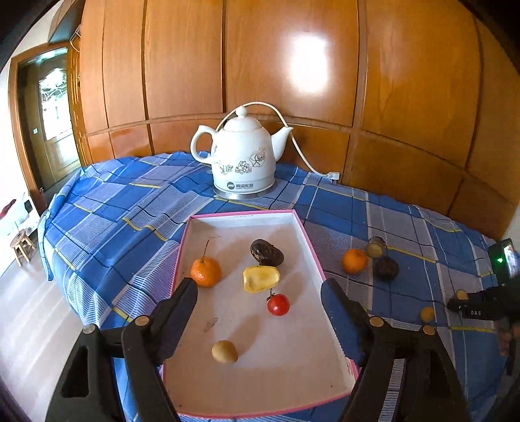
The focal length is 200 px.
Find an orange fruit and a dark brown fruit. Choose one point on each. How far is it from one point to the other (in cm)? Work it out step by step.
Orange fruit: pixel (354, 258), depth ~ 26.7 cm
Dark brown fruit: pixel (268, 255), depth ~ 26.7 cm
Difference across the image ~ 12.8 cm
Depth difference = 26.7 - 26.7 = 0.0 cm
Straight-line distance = sqrt(difference across the image**2 + depth difference**2) = sqrt(12.8**2 + 0.0**2) = 12.8 cm
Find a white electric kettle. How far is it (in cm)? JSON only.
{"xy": [244, 155], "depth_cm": 38.6}
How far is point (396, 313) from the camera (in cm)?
22.1
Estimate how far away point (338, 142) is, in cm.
48.1
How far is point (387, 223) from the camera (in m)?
0.388
